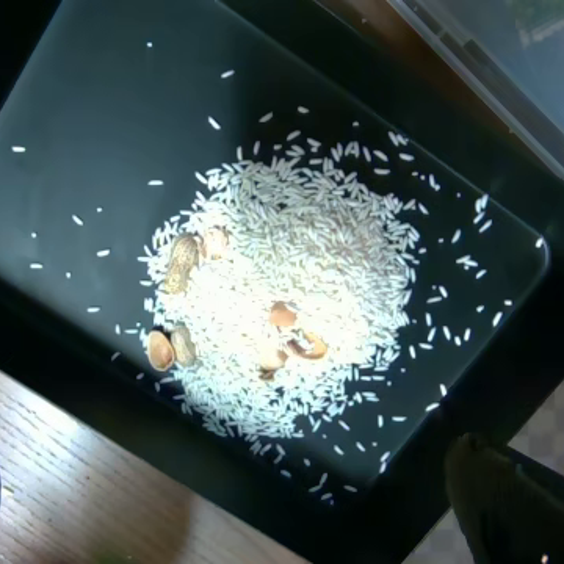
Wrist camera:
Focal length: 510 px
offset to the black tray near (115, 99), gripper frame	0.05 m to the left, then 0.05 m up, then 0.17 m forward.
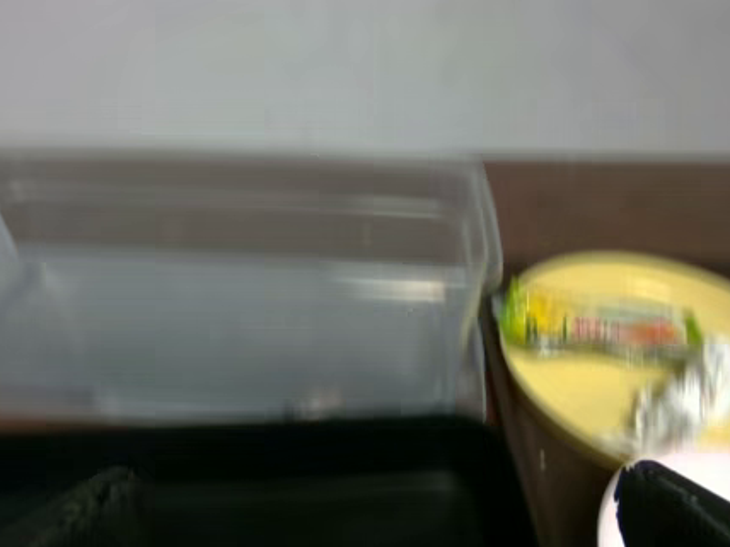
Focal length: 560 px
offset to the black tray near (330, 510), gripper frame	0.02 m to the left, then 0.13 m down, then 0.12 m forward.
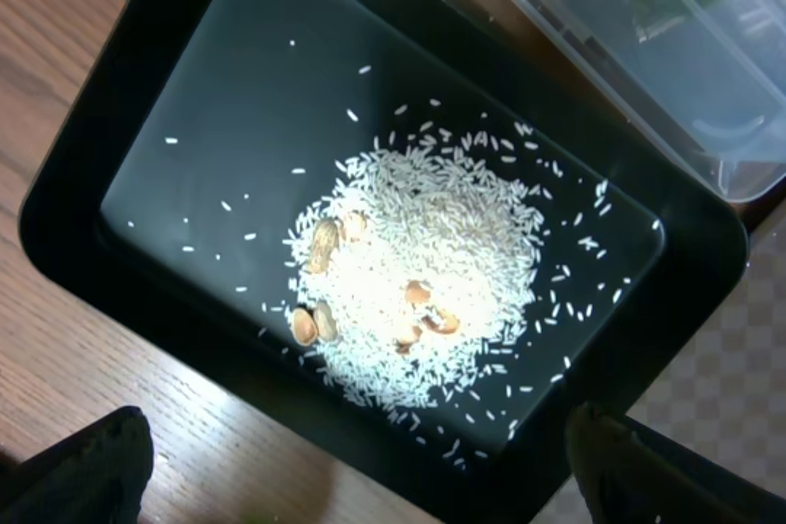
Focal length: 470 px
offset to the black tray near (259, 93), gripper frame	0.05 m to the left, then 0.05 m up, then 0.17 m forward.
